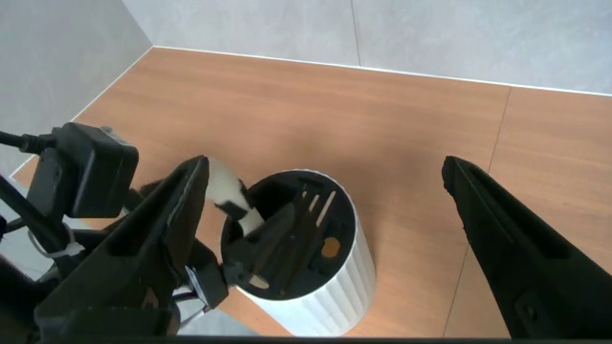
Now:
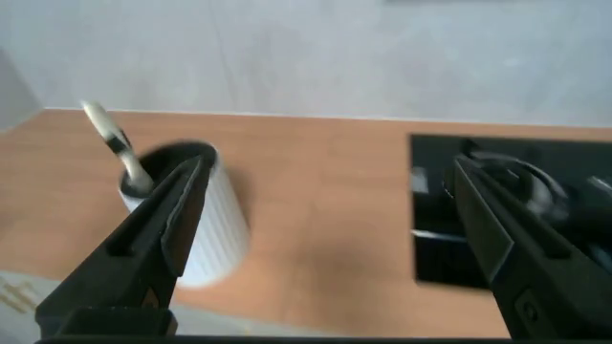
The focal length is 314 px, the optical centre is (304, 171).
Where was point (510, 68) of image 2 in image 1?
out of view
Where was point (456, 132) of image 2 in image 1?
out of view
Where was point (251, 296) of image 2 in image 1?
out of view
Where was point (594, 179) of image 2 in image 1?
out of view
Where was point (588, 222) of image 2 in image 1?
out of view
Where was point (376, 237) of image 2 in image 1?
out of view
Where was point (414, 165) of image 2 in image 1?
out of view
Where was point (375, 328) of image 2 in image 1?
out of view
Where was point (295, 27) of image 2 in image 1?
out of view
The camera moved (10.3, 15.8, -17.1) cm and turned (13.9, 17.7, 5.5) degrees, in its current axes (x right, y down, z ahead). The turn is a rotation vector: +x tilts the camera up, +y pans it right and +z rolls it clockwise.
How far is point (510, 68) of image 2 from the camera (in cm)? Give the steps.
Same point in image 1: out of view, so can't triangulate
Depth by eye ≈ 69.1 cm
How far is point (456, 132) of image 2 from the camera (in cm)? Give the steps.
Same point in image 1: out of view, so can't triangulate
Depth by eye ≈ 75.9 cm
